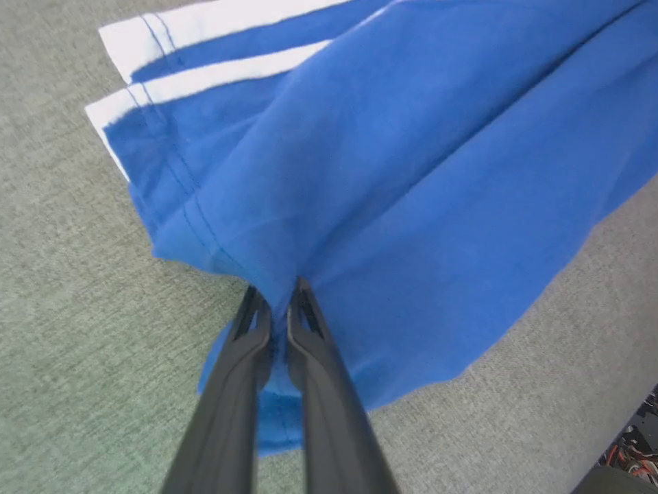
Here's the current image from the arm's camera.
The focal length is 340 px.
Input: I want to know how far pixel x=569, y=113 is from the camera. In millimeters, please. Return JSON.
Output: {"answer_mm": 144}
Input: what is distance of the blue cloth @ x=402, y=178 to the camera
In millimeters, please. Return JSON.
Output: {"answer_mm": 124}
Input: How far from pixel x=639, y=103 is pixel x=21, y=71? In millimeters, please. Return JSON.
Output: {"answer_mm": 265}
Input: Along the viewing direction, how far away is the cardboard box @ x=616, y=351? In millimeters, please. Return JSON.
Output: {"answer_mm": null}
